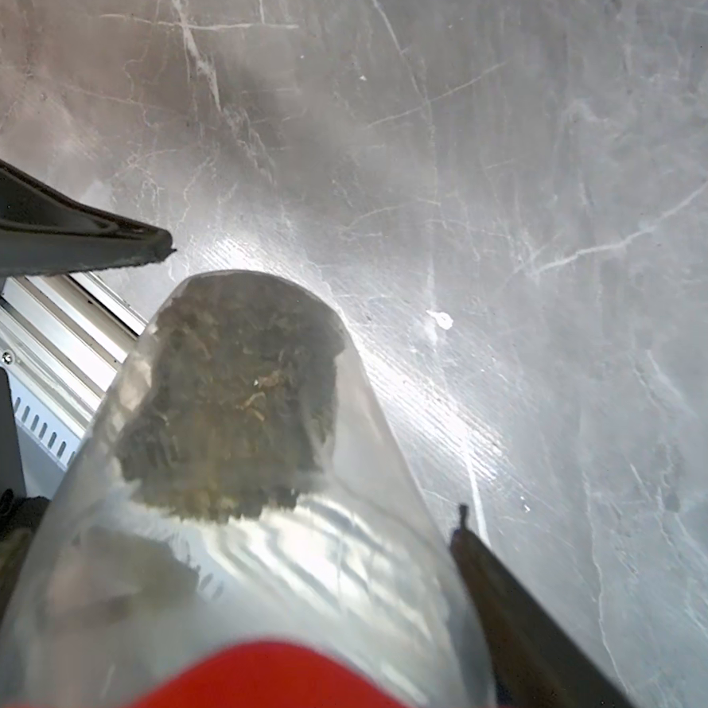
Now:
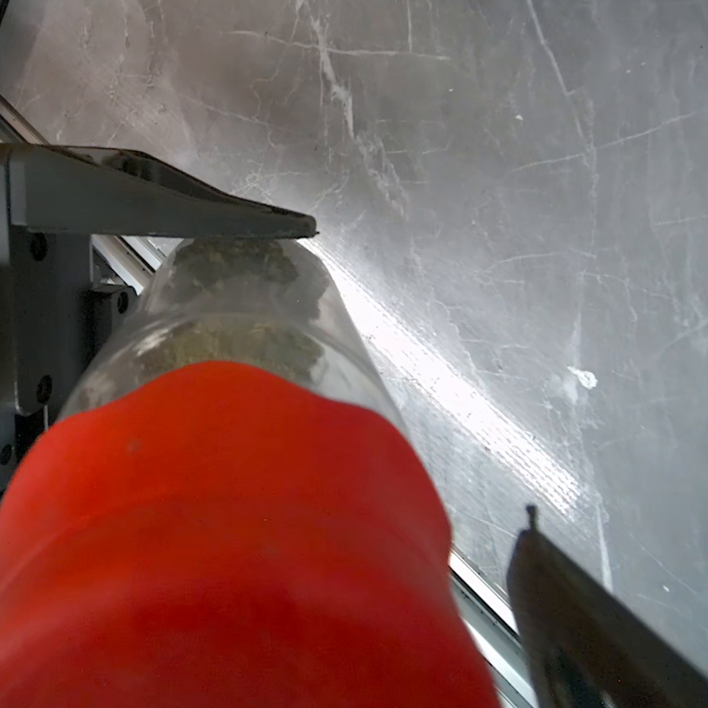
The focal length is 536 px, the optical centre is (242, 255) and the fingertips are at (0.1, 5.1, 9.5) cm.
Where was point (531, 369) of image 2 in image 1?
[395, 317]
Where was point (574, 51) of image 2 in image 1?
[403, 11]
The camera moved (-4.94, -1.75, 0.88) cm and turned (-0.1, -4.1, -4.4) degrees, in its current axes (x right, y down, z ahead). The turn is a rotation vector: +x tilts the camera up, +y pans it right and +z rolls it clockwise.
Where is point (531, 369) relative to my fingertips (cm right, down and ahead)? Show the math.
In image 1: (395, 317)
Lens distortion: small
Corrected for the turn = (395, 317) rotated by (0.1, 4.1, 4.4) degrees = (432, 331)
Parallax in x = 432 - 531 = -99 px
Pixels from centre = 432 - 242 = 190 px
Depth = (focal length · move right - pixels from centre · move ahead) / parallax = (536 · (-4.94) - 190 · 0.88) / (-99) = (-2647.84 - 167.2) / (-99) = -2815.04 / (-99) = 28.4 cm
Right of the camera ≈ 15.3 cm
Down from the camera ≈ 5.7 cm
From the fingertips = (right, down, depth) - fingertips = (15.3, 5.7, 28.4) - (0.1, 5.1, 9.5) = (15.2, 0.6, 18.9) cm
Between the fingers? no
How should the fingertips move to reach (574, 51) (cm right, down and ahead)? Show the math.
In image 1: (403, 11)
Lens distortion: small
Corrected for the turn = (403, 11) rotated by (0.1, 4.1, 4.4) degrees = (465, 18)
Parallax in x = 465 - 574 = -109 px
Pixels from centre = 465 - 242 = 223 px
Depth = (focal length · move right - pixels from centre · move ahead) / parallax = (536 · (-4.94) - 223 · 0.88) / (-109) = (-2647.84 - 196.24) / (-109) = -2844.08 / (-109) = 26.1 cm
Right of the camera ≈ 16.3 cm
Down from the camera ≈ -9.3 cm
From the fingertips = (right, down, depth) - fingertips = (16.3, -9.3, 26.1) - (0.1, 5.1, 9.5) = (16.2, -14.4, 16.6) cm
Between the fingers? no
